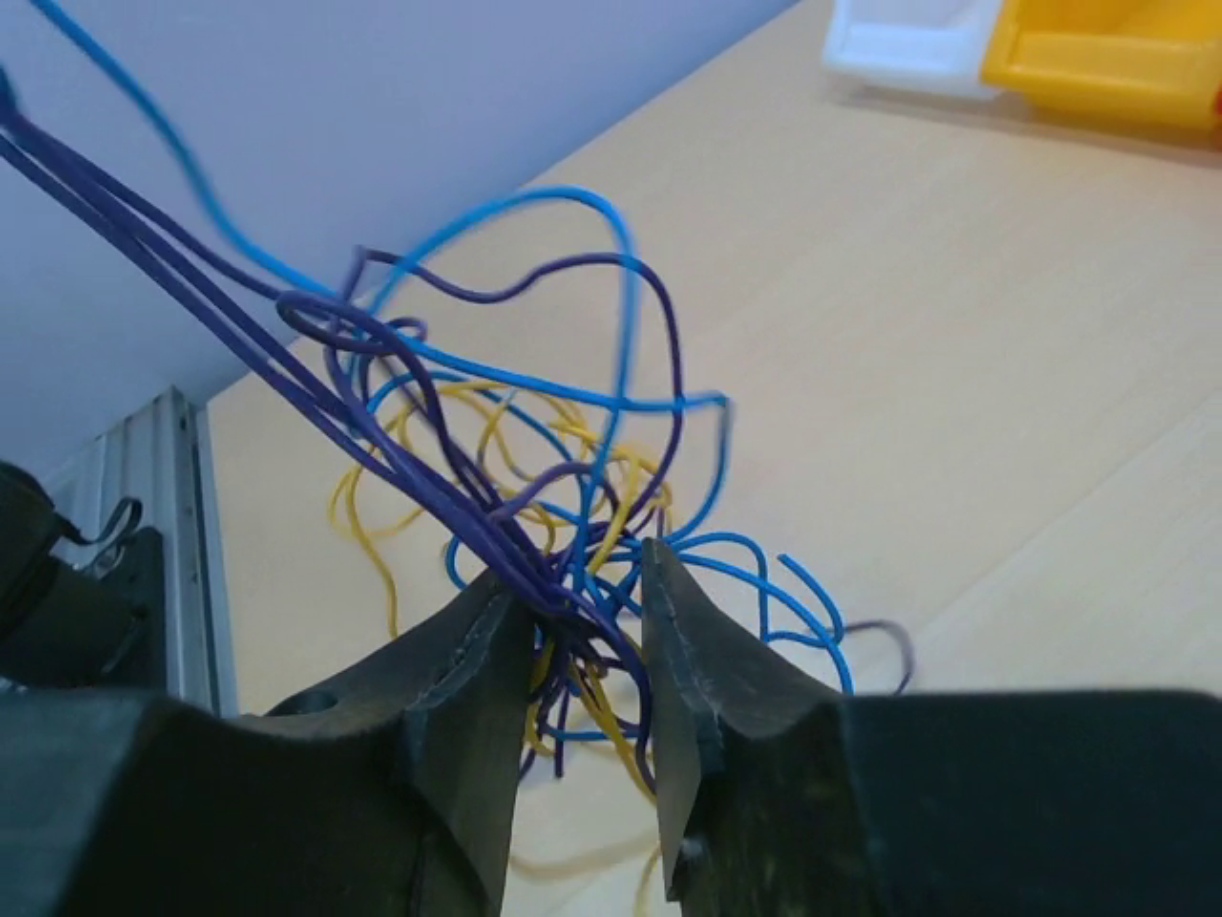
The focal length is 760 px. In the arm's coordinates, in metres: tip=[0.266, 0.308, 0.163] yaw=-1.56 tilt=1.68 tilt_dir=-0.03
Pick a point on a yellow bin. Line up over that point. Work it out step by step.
Yellow bin: pixel (1114, 58)
Spot straight below the gripper: (762, 825)
Offset right in the image ≈ 0.234 m
Offset up in the image ≈ 0.300 m
Image right, in the arm's axes = (cos(yaw), sin(yaw)) = (cos(-1.56), sin(-1.56)) = (0.011, -1.000)
Image up, in the arm's axes = (-sin(yaw), cos(yaw)) = (1.000, 0.011)
Move = offset right × image right + offset up × image up = 0.234 × (0.011, -1.000) + 0.300 × (1.000, 0.011) = (0.303, -0.231) m
Goal = tip + move = (0.266, 0.308) + (0.303, -0.231) = (0.569, 0.077) m
Distance to move = √(0.303² + (-0.231)²) = 0.381 m
Lined up already (within 0.02 m)? 0.381 ≥ 0.02, so no
